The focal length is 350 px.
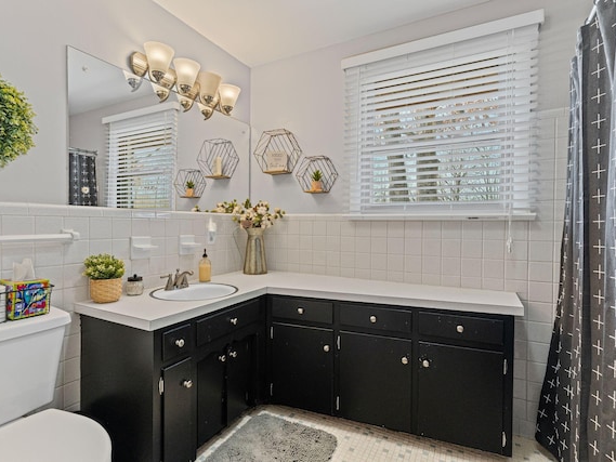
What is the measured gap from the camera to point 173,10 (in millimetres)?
2226

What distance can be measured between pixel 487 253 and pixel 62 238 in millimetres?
2286

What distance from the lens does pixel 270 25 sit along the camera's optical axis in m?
2.42

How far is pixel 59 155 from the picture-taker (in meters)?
1.67

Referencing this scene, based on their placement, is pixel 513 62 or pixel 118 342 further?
pixel 513 62

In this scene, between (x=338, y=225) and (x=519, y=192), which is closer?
(x=519, y=192)

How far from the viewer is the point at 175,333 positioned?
5.10 ft

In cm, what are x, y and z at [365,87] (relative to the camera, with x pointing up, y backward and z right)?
(102, -250, 40)

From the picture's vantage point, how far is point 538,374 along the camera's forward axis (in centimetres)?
204

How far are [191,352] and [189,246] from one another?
824 mm

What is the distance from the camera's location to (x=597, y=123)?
147 cm

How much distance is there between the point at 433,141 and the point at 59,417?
7.87 ft

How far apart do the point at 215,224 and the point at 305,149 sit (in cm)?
91

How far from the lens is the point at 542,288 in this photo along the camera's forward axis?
2.04m

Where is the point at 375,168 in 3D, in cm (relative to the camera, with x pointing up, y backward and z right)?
(44, -249, 47)

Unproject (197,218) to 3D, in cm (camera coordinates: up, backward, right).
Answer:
(9, -238, -76)

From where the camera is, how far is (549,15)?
2030 millimetres

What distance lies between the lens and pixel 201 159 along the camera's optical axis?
2521mm

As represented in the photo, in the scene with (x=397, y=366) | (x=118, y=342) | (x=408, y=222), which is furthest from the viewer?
(x=408, y=222)

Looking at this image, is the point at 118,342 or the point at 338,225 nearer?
the point at 118,342

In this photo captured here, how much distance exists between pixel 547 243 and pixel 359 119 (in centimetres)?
140

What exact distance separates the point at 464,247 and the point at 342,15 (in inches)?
66.9

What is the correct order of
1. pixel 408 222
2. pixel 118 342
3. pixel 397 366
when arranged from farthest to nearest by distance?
pixel 408 222
pixel 397 366
pixel 118 342
